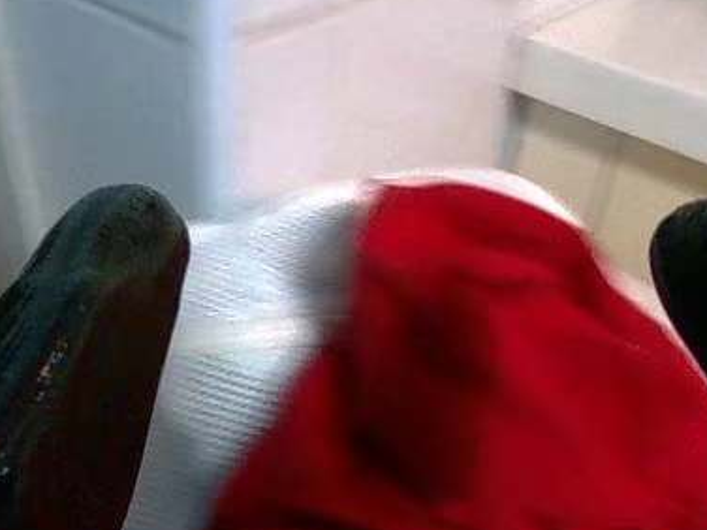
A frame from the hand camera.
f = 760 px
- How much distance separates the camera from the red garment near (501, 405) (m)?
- 0.163 m
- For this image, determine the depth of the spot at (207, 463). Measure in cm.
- 21.6 cm
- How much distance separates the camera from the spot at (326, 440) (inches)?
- 7.6 in
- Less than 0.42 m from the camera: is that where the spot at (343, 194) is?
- Yes
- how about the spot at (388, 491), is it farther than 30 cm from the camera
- No
